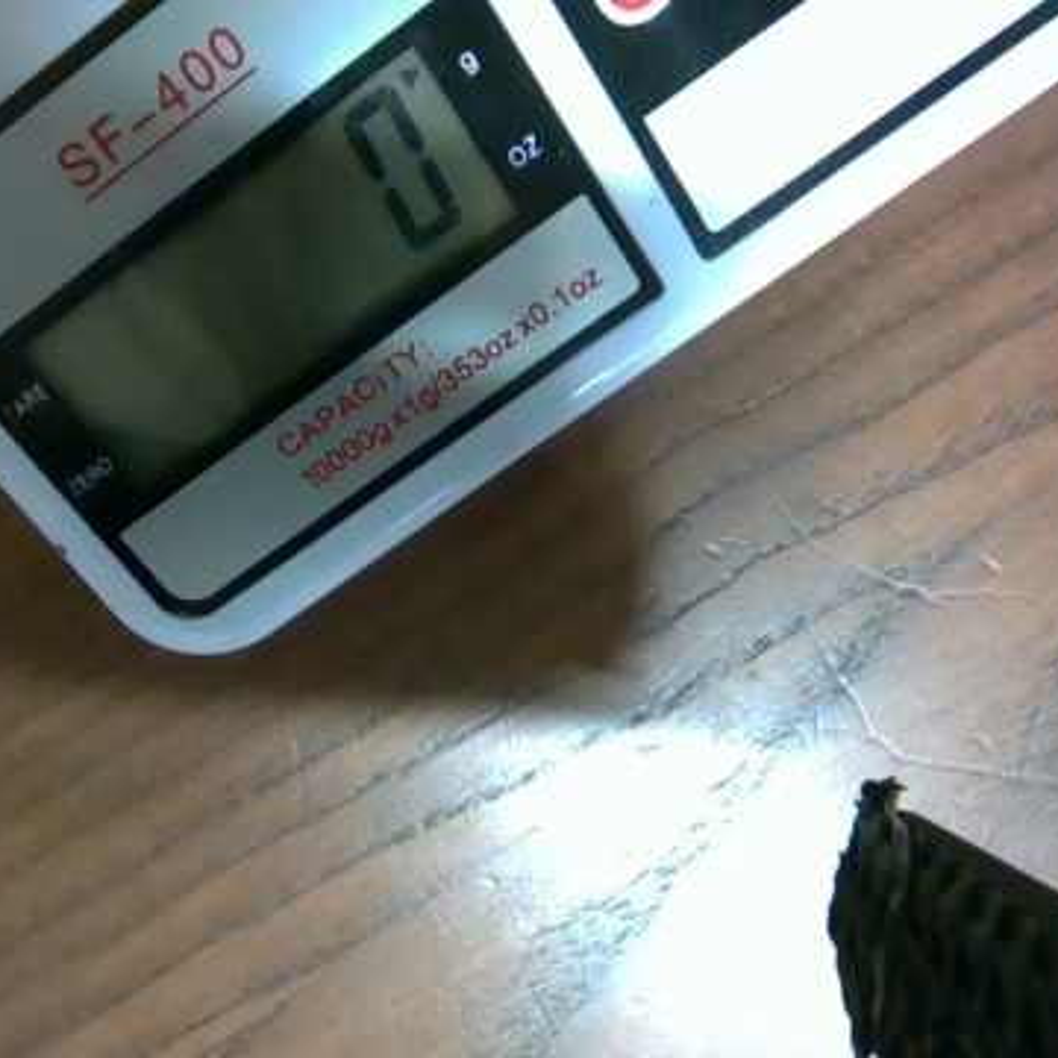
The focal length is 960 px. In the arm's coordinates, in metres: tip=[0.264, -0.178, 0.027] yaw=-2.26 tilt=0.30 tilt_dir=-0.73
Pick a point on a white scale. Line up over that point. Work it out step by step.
White scale: at (257, 248)
Where the gripper would land: (387, 730)
Offset right in the image ≈ -0.014 m
Offset up in the image ≈ 0.061 m
Image right, in the arm's axes = (cos(yaw), sin(yaw)) = (cos(-2.26), sin(-2.26)) = (-0.636, -0.772)
Image up, in the arm's axes = (-sin(yaw), cos(yaw)) = (0.772, -0.636)
Move = offset right × image right + offset up × image up = -0.014 × (-0.636, -0.772) + 0.061 × (0.772, -0.636) = (0.056, -0.028) m
New position = tip + move = (0.264, -0.178) + (0.056, -0.028) = (0.320, -0.206) m
Length of the move = √(0.056² + (-0.028)²) = 0.063 m
Lined up before moving (within 0.02 m)? 0.063 ≥ 0.02, so no
